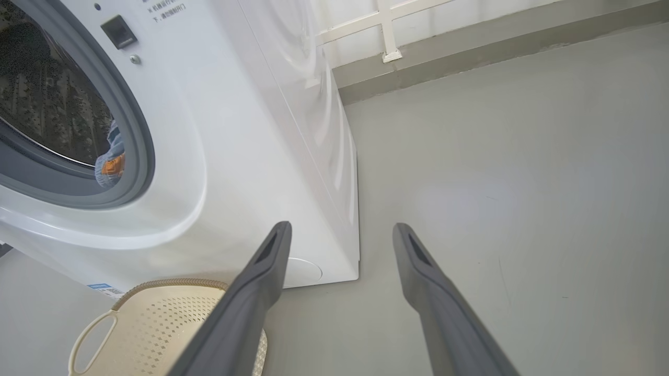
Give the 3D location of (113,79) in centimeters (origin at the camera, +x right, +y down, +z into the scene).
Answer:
(-21.0, -10.5, 23.4)

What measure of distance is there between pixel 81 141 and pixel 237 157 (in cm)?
45.4

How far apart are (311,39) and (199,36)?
0.315 metres

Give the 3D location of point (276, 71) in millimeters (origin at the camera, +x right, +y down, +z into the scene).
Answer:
(-62, -125, 270)

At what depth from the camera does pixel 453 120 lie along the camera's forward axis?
72.3cm

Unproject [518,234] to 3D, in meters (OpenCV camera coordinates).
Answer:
(0.314, 0.078, 0.432)

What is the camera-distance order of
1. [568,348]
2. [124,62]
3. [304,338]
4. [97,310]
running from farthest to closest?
[97,310], [304,338], [568,348], [124,62]

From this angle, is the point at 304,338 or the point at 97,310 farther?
the point at 97,310

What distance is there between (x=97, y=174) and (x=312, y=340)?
41.4 cm

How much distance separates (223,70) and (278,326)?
1.410 feet

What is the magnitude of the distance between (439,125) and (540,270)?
0.465 meters

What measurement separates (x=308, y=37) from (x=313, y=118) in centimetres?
17.9

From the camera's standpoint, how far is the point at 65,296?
2.435ft

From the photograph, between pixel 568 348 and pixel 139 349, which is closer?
pixel 568 348

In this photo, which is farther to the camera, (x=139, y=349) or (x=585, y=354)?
(x=139, y=349)

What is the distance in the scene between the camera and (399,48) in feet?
3.381

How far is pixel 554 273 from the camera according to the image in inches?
14.61

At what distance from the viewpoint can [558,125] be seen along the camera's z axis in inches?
22.72

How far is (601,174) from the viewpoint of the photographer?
0.456 m

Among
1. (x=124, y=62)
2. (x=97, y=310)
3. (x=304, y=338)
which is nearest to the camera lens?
(x=124, y=62)

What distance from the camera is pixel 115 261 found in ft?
1.441

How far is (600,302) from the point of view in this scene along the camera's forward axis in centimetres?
32.6

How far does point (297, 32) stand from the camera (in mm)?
379
